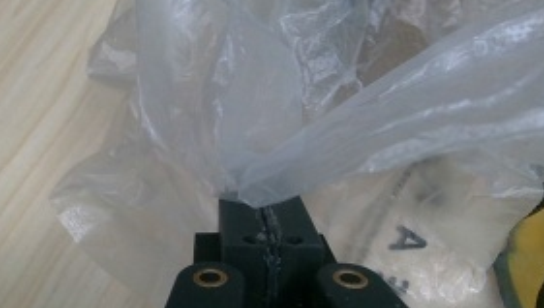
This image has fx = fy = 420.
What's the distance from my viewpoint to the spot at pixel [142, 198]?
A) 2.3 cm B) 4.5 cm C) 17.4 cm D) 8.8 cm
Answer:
C) 17.4 cm
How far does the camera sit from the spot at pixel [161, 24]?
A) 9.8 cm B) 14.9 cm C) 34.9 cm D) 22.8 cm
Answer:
B) 14.9 cm
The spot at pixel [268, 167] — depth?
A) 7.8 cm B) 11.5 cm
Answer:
B) 11.5 cm
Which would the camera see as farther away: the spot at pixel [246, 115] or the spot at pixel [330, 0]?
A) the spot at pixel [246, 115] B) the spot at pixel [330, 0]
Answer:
B) the spot at pixel [330, 0]
